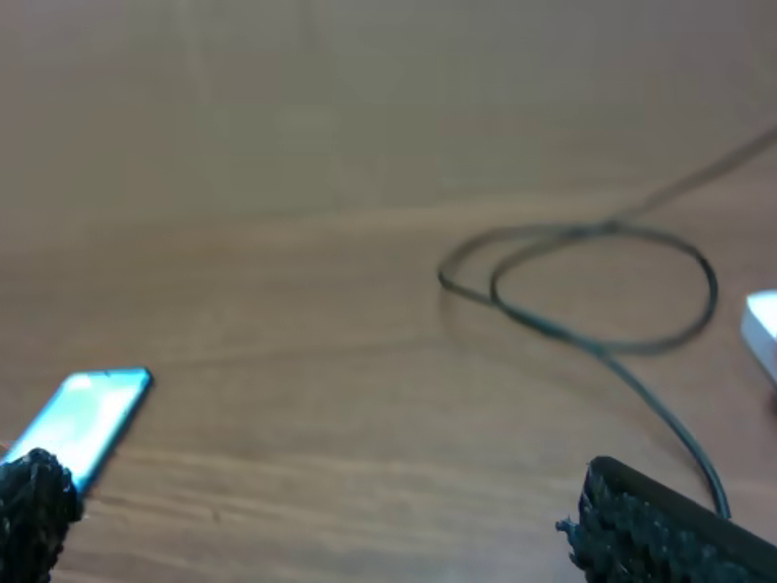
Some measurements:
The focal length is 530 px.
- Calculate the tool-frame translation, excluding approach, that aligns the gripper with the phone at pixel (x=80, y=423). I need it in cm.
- 17.7 cm left, then 16.9 cm down
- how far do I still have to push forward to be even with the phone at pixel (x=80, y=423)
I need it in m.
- About 0.224 m
